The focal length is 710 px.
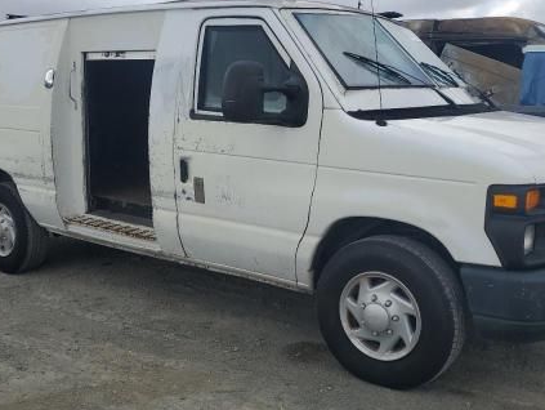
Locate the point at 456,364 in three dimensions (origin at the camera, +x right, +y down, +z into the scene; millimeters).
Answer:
(1090, 941, 4206)

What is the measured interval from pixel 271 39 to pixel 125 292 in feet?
8.17

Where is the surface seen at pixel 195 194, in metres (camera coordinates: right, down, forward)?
(-0.49, -0.07, 4.50)

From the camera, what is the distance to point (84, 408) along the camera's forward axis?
370 centimetres

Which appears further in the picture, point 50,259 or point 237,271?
point 50,259

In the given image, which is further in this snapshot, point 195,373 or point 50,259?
point 50,259

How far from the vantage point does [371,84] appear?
13.5 ft

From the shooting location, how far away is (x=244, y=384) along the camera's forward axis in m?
3.97

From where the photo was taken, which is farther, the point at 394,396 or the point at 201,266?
the point at 201,266

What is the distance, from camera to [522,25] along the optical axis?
10.3 metres

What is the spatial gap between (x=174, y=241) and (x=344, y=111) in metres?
1.53

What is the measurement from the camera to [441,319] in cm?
355

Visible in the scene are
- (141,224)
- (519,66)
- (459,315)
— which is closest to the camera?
(459,315)

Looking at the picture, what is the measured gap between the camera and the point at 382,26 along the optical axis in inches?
190

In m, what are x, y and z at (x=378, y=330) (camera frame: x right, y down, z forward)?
(0.56, 0.67, 3.79)

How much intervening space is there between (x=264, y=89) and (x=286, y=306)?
1955mm

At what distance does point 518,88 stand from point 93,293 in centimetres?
655

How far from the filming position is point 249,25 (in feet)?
14.1

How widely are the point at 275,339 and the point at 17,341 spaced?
5.49 feet

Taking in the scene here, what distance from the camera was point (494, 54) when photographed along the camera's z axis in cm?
1073

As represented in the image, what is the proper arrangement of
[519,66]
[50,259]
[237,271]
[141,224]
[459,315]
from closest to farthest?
1. [459,315]
2. [237,271]
3. [141,224]
4. [50,259]
5. [519,66]

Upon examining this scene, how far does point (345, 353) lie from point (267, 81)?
1643 mm

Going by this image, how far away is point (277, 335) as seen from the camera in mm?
4686
